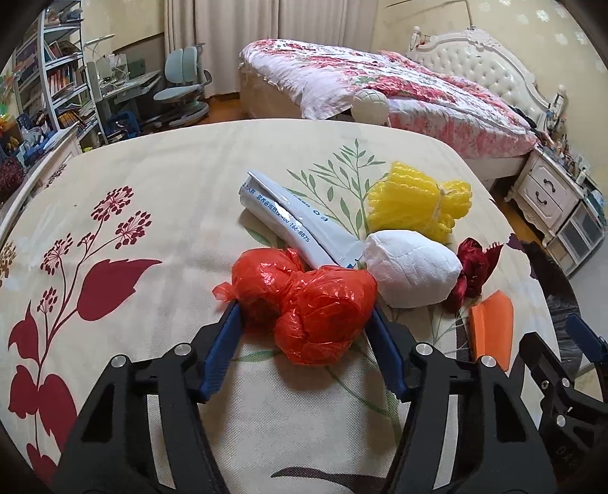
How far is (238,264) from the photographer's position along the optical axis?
114 millimetres

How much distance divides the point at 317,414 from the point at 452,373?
65mm

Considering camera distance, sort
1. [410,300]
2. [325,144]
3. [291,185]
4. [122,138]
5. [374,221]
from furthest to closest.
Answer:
[122,138] > [325,144] > [291,185] > [374,221] > [410,300]

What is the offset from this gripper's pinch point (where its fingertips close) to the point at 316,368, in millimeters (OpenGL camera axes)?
(6, -27, 24)

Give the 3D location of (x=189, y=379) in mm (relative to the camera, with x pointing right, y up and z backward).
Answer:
(-38, -44, -62)

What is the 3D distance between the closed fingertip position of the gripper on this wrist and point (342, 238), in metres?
0.051

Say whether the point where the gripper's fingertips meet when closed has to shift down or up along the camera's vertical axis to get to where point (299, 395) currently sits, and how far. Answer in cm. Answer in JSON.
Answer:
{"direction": "down", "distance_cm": 3.8}

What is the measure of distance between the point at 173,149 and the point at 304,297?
0.262 meters

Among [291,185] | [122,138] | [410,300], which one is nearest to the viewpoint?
[410,300]

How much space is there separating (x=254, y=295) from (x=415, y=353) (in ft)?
0.235

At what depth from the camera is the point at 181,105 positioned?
1.856 meters

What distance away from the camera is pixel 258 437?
8.2 centimetres

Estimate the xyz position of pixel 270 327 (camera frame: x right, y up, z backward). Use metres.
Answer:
(-0.017, -0.041, -0.112)

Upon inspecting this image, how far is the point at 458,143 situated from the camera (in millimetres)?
689

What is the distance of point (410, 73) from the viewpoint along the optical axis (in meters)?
0.912

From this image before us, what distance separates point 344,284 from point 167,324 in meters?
0.103

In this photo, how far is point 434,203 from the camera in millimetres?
135

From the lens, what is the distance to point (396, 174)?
13.8 centimetres

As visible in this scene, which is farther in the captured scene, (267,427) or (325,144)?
(325,144)

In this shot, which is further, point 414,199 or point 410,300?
point 414,199

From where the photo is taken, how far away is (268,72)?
83.6 centimetres

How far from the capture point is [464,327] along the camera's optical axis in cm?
12.1

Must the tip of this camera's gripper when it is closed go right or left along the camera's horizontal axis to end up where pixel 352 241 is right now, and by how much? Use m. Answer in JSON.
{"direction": "right", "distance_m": 0.032}

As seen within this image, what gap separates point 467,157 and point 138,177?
42.78 inches

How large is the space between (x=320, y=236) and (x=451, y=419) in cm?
14.0

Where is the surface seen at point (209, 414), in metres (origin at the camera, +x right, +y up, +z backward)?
(-0.047, -0.083, -0.086)

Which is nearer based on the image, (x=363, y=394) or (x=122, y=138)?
(x=363, y=394)
